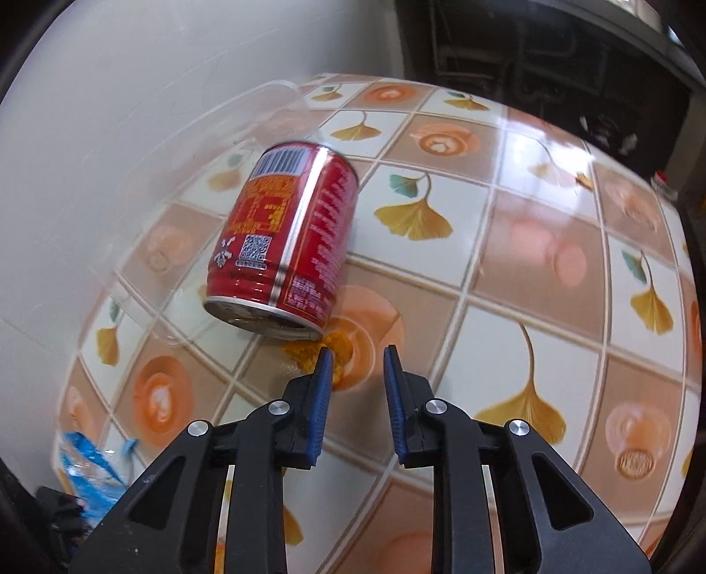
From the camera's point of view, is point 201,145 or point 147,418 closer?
point 147,418

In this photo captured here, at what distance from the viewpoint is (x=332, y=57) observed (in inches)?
18.82

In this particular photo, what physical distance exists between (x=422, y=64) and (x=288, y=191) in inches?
48.56

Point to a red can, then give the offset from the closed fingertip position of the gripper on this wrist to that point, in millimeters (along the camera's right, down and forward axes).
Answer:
(287, 239), offset (-30, -56, -27)

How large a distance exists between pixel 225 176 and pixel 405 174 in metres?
0.18

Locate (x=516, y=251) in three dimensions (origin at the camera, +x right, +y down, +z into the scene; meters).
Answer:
(0.095, -0.024, 0.147)

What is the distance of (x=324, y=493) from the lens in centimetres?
10.2

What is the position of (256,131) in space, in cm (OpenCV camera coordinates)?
(-13.2, -20.0, 28.4)

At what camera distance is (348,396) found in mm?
125

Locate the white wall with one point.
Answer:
[110,111]

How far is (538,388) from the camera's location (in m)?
0.11

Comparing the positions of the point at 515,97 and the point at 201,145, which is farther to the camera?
the point at 515,97

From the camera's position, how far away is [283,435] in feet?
0.23

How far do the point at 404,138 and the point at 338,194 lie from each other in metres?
0.15

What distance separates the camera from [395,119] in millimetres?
244

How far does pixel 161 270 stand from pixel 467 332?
238 millimetres

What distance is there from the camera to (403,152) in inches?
8.30

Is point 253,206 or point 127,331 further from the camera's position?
point 127,331

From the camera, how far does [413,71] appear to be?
81.5 centimetres
